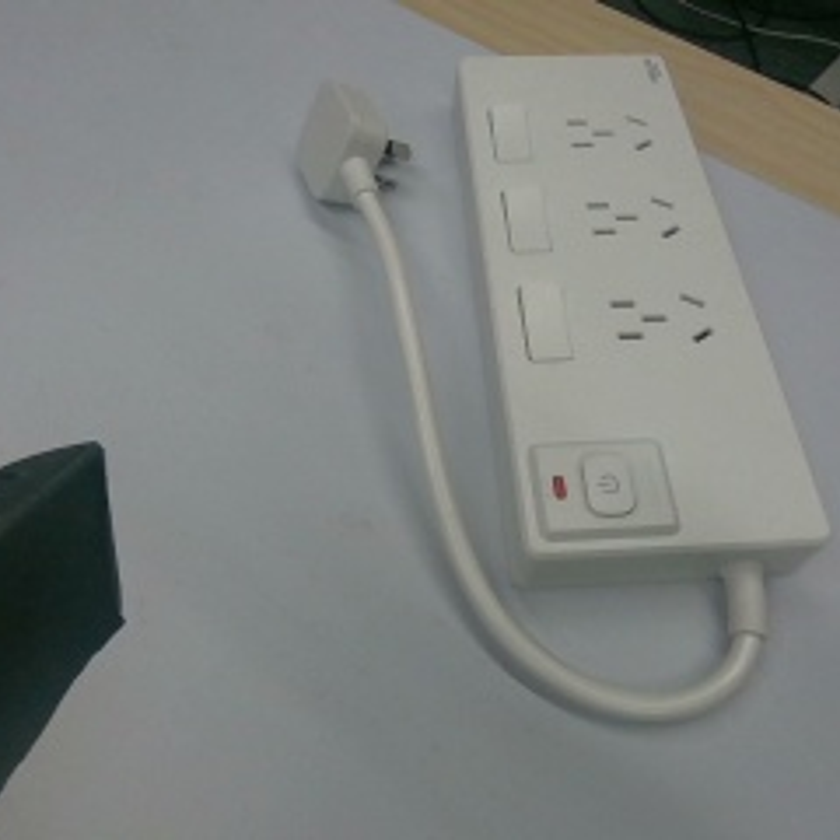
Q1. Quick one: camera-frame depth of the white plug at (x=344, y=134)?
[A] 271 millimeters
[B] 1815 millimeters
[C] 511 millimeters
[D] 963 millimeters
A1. A

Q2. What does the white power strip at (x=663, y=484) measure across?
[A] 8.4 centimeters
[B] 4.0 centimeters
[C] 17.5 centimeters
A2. A

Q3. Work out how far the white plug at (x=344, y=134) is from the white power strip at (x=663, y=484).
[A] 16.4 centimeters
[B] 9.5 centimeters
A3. A

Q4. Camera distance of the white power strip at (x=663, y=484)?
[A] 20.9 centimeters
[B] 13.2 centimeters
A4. A

